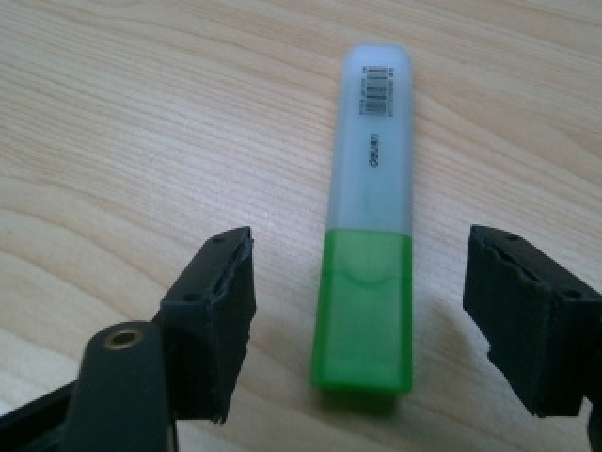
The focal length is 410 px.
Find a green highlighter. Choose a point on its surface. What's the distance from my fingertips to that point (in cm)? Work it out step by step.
Where the fingertips would meet: pixel (357, 249), depth ~ 11.2 cm
Green highlighter: pixel (362, 332), depth ~ 9.8 cm
Ahead = object depth - fingertip depth = 9.8 - 11.2 = -1.4 cm
Right of the fingertips ~ 0.0 cm
Down from the fingertips ~ 1.9 cm
Straight-line distance = sqrt(ahead**2 + right**2 + down**2) = sqrt((-1.4)**2 + 0.0**2 + 1.9**2) = 2.4 cm
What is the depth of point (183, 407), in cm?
7.0
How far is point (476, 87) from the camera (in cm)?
15.5
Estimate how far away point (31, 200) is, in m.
0.14
